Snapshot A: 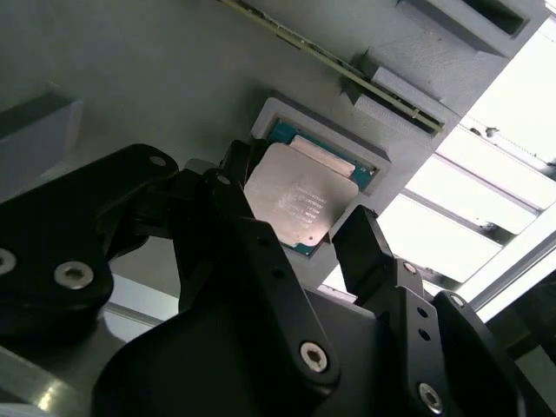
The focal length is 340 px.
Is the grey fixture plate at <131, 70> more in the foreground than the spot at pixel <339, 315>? no
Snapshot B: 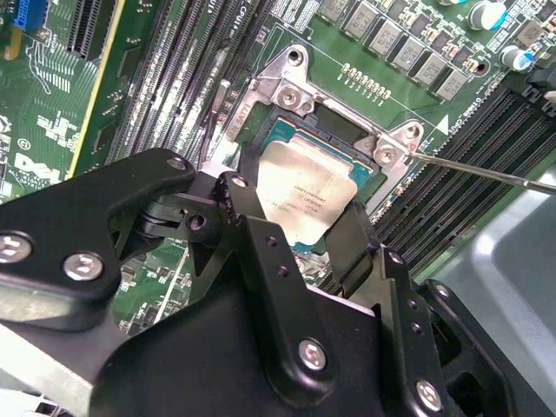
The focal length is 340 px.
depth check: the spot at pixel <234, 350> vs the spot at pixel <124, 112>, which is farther the spot at pixel <124, 112>
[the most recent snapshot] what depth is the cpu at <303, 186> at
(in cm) 14.2 cm
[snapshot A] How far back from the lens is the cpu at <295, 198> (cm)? 14.7 cm
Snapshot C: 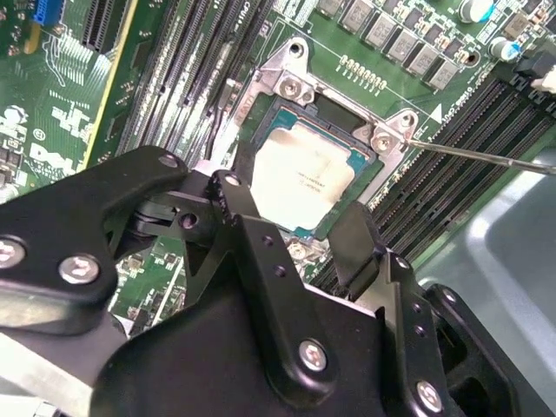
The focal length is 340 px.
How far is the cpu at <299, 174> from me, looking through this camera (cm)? 15.6 cm
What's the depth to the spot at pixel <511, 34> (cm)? 12.9 cm
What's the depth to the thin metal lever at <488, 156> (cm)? 10.9 cm
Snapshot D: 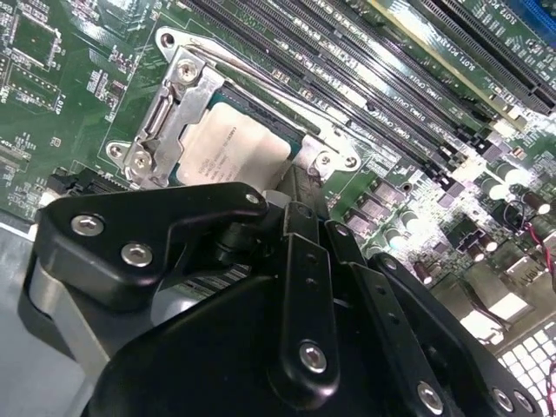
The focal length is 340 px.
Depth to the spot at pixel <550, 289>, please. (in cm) 17.0 cm
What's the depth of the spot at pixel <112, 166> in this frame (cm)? 16.6 cm
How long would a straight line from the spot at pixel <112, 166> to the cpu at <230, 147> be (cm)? 6.1 cm
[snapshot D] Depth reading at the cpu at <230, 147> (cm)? 15.2 cm
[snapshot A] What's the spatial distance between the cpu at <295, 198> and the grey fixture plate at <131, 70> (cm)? 8.4 cm
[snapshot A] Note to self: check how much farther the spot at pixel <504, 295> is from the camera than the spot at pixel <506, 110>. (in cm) 5.5 cm
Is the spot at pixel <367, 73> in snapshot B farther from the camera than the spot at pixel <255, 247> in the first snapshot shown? yes
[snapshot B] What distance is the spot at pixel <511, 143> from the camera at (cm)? 14.3 cm
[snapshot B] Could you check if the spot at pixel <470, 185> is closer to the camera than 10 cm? no
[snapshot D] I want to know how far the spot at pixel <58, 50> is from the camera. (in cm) 14.1 cm
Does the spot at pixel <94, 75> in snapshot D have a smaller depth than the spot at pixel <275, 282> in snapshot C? no
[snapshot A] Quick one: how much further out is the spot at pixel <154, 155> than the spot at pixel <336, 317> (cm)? 2.3 cm
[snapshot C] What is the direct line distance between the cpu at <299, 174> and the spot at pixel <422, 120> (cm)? 5.9 cm
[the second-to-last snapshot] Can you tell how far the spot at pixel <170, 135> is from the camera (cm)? 15.3 cm
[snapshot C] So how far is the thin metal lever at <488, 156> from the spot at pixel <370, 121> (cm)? 4.9 cm
